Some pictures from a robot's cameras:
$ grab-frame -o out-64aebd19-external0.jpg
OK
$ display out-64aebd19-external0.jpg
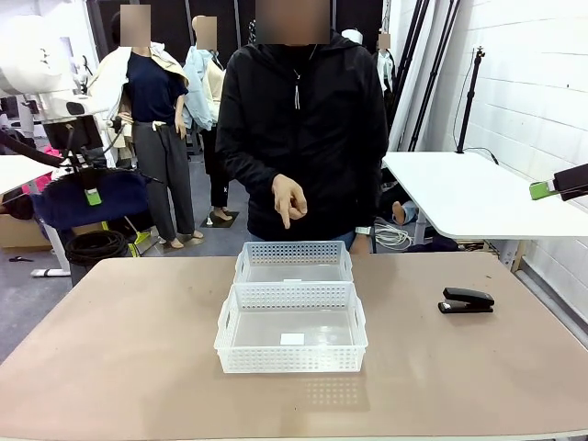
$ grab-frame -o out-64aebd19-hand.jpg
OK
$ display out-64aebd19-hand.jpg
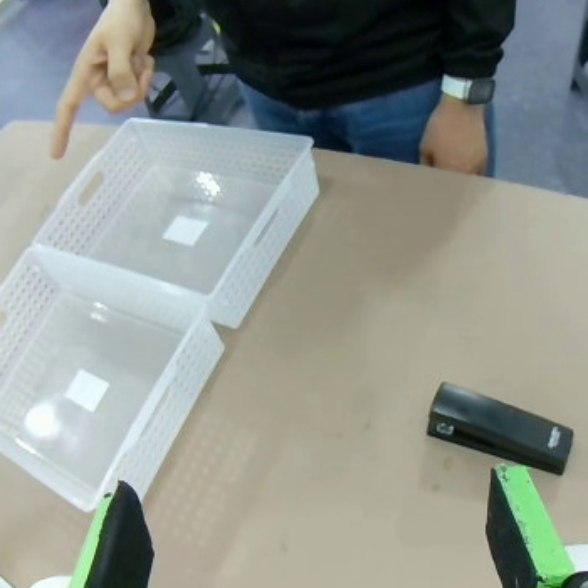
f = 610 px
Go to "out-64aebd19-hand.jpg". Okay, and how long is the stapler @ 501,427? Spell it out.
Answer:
Eleven centimetres.
